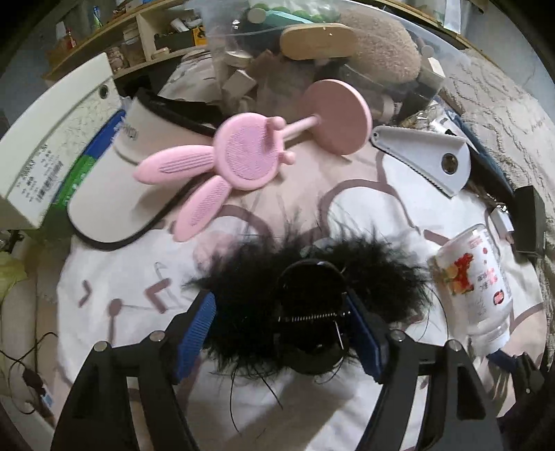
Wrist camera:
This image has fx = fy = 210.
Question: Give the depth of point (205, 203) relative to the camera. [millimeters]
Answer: 177mm

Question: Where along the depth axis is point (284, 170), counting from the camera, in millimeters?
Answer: 221mm

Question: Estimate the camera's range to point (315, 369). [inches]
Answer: 3.8in

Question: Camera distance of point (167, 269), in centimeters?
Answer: 16.1cm

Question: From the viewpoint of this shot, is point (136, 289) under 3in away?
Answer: No

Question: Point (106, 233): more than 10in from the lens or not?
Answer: No

